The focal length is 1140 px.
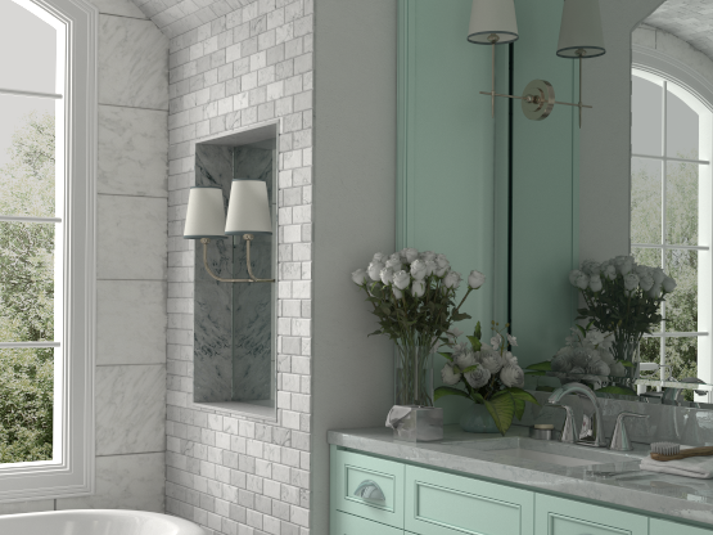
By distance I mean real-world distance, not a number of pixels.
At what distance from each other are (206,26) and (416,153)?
1.15 metres

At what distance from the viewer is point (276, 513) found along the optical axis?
163 inches

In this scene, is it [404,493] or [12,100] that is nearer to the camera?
[404,493]

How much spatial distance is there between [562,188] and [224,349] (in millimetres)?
1611

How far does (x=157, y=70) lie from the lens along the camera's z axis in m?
4.98

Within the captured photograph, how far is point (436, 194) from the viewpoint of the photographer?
4.22m

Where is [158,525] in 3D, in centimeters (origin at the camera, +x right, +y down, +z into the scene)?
(-76, 98, 430)

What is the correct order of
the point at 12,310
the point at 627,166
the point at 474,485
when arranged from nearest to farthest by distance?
the point at 474,485 → the point at 627,166 → the point at 12,310

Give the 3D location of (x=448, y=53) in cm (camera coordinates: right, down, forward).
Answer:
(34, -79, 427)

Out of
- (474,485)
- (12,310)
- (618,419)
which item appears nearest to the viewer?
(474,485)

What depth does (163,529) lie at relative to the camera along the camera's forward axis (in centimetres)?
426

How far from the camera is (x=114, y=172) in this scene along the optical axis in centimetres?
486

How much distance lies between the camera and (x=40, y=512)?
4.39 m

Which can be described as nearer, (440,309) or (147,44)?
(440,309)

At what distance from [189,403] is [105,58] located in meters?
1.51

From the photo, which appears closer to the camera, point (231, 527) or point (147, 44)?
point (231, 527)

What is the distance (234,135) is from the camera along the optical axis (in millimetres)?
4530

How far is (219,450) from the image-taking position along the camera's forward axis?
454cm

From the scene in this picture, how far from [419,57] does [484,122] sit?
38 cm

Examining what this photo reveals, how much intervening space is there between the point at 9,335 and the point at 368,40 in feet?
21.2

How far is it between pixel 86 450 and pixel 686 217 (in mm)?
2622

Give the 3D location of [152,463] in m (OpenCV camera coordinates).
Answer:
(-0.89, 0.86, 4.93)

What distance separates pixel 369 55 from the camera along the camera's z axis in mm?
4141
